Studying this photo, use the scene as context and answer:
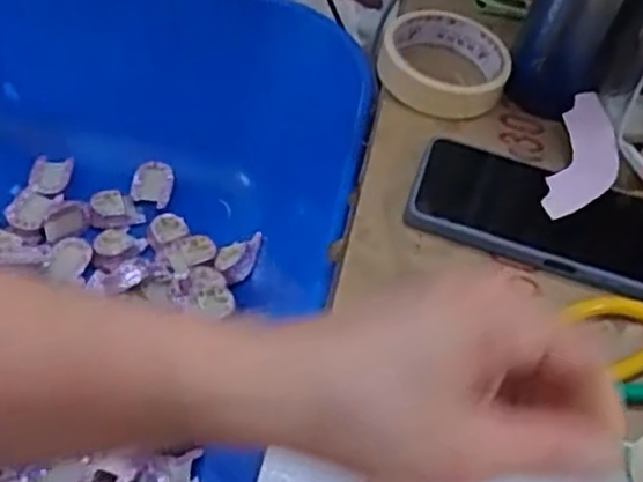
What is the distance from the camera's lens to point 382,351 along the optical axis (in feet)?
0.813

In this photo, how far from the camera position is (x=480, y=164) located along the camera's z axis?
659mm

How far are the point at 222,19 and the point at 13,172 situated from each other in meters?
0.273

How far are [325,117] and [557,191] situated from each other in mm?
302

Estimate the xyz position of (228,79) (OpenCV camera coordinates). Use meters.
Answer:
(-0.089, -0.155, 0.765)

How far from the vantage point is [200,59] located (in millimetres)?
764

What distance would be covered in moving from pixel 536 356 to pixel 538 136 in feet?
1.112

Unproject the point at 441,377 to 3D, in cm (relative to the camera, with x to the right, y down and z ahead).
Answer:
(3.6, 4.1, 24.6)

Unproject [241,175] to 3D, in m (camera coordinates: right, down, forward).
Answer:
(-0.079, -0.065, 0.789)

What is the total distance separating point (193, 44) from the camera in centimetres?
76.5

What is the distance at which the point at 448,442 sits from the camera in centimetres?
24.5

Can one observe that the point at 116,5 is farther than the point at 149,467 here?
Yes

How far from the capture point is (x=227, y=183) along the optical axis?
797 millimetres

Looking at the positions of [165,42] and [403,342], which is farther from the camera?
[165,42]

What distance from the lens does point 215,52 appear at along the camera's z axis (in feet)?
2.491

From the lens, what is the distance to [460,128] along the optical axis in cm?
56.4

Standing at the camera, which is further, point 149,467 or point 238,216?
point 238,216

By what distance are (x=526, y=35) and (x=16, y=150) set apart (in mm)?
526

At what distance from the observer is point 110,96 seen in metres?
0.802

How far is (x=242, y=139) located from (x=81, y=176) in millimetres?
181

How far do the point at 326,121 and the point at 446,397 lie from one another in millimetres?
538

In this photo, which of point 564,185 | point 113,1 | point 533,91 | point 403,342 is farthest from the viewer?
point 113,1

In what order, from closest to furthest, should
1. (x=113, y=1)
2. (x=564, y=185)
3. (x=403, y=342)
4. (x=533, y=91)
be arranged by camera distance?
(x=403, y=342) < (x=564, y=185) < (x=533, y=91) < (x=113, y=1)
